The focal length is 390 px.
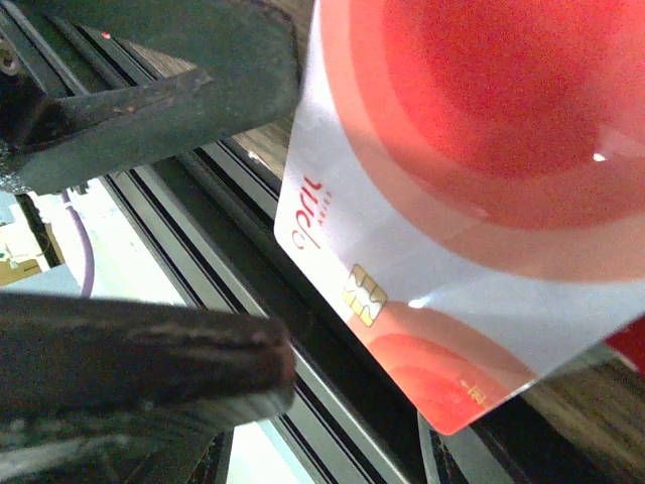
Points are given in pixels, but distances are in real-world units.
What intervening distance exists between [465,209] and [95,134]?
67 mm

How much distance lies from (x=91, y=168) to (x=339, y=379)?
7.6 cm

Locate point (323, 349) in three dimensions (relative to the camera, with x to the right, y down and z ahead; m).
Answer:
(0.001, 0.030, 0.109)

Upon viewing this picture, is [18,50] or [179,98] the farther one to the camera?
[18,50]

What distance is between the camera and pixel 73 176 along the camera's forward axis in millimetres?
82

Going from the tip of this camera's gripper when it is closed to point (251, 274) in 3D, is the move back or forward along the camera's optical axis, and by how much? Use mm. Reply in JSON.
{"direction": "forward", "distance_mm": 27}

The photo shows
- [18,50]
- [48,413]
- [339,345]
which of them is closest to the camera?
[48,413]

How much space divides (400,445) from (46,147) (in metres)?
0.10

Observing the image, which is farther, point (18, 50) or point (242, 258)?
point (18, 50)

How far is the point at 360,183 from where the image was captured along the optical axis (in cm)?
6.2

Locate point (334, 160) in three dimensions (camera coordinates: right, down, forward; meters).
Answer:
(0.002, -0.013, 0.065)

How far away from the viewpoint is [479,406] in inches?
2.40

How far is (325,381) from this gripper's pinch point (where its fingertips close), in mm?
8

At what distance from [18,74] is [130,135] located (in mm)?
32

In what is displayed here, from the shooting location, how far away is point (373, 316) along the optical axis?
0.07 m

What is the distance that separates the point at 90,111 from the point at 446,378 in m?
0.08

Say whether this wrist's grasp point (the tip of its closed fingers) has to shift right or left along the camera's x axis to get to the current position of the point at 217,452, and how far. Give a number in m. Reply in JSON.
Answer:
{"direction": "left", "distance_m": 0.024}

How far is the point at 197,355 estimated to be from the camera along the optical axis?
0.03m

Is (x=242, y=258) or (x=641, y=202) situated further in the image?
(x=242, y=258)

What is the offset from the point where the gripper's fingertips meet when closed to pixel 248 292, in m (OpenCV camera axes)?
(-0.023, -0.019, 0.023)

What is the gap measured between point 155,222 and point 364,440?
123mm

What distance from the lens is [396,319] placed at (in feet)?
0.22

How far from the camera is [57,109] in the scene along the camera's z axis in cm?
8.5

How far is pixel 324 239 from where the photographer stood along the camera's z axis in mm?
76

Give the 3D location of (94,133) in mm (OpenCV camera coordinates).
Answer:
(-42, -20, 73)

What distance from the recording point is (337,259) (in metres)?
0.07

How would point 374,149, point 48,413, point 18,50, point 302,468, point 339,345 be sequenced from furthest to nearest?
1. point 18,50
2. point 302,468
3. point 339,345
4. point 374,149
5. point 48,413
